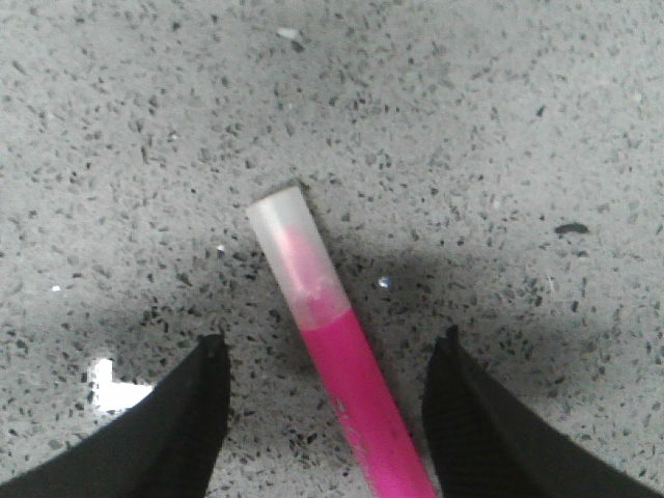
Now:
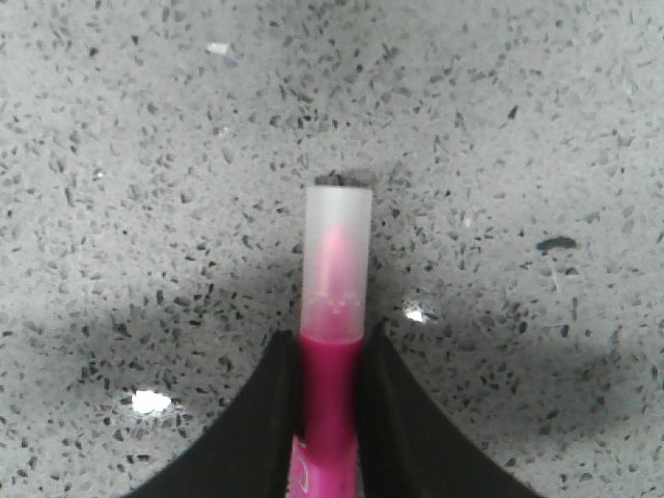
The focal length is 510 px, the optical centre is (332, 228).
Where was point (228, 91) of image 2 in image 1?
[294, 72]
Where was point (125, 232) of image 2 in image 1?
[193, 191]
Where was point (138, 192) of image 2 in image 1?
[208, 155]
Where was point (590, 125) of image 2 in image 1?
[606, 127]
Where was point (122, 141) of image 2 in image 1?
[197, 108]
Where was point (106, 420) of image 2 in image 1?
[159, 362]
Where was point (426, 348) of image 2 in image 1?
[454, 313]
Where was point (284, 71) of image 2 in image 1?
[345, 58]
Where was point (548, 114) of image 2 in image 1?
[570, 115]
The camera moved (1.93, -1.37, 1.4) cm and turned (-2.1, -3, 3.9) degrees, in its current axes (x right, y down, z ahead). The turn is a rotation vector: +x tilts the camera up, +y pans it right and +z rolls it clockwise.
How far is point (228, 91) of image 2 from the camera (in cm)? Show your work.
In image 1: (294, 72)
Lens distortion: small
With the camera's turn undone = (294, 72) rotated by (2.1, 3, -3.9) degrees = (309, 54)
Parallax in x = 309 - 228 = 81 px
Pixels from centre = 309 - 332 = -23 px
Depth = (focal length * move right - pixels from centre * move ahead) / parallax = (510 * 1.93 - (-23) * 1.4) / 81 = (984.3 - (-32.2)) / 81 = 1016.5 / 81 = 12.5 cm
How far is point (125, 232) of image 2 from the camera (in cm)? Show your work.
In image 1: (193, 191)
Lens distortion: small
With the camera's turn undone = (193, 191) rotated by (2.1, 3, -3.9) degrees = (218, 181)
Parallax in x = 218 - 125 = 93 px
Pixels from centre = 218 - 332 = -114 px
Depth = (focal length * move right - pixels from centre * move ahead) / parallax = (510 * 1.93 - (-114) * 1.4) / 93 = (984.3 - (-159.6)) / 93 = 1143.9 / 93 = 12.3 cm
